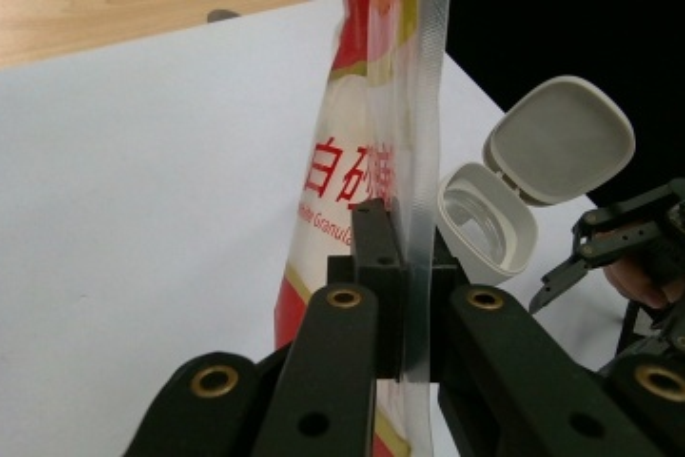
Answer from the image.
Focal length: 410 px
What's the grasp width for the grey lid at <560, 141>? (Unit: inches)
It measures about 3.1 inches.
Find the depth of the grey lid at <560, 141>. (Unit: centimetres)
It's roughly 26.7 centimetres from the lens.
